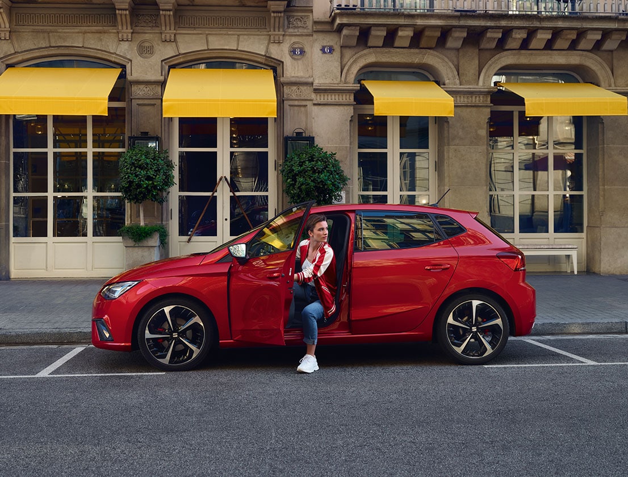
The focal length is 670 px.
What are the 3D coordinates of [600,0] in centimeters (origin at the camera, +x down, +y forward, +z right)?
(-498, 1393, 600)

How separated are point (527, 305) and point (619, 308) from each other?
385cm

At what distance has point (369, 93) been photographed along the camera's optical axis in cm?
1394

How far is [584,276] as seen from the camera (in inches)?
543

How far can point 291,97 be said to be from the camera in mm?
13516

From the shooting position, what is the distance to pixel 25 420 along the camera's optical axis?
4840 mm

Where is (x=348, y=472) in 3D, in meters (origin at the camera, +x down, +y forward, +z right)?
(1.34, 3.79, 0.20)

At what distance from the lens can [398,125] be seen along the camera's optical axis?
47.1 feet

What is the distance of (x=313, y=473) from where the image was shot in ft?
12.4

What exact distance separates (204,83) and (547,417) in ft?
32.0

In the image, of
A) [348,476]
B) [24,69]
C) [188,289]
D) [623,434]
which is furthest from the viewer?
[24,69]

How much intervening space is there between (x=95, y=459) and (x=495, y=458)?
2424mm

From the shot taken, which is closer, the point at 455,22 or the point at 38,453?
the point at 38,453

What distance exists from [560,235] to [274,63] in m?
7.34

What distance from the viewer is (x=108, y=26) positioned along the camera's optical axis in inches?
523

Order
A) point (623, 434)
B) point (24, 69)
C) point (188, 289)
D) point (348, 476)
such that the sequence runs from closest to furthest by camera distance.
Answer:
point (348, 476) < point (623, 434) < point (188, 289) < point (24, 69)

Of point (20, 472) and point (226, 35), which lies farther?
point (226, 35)

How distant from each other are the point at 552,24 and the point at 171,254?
29.8 feet

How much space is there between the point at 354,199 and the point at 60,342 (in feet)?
24.8

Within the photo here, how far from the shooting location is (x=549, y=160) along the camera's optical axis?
14.9 m

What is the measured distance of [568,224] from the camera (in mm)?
14977

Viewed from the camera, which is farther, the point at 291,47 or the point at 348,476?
the point at 291,47

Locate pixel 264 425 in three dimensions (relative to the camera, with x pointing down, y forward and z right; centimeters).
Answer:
(132, 470, -35)
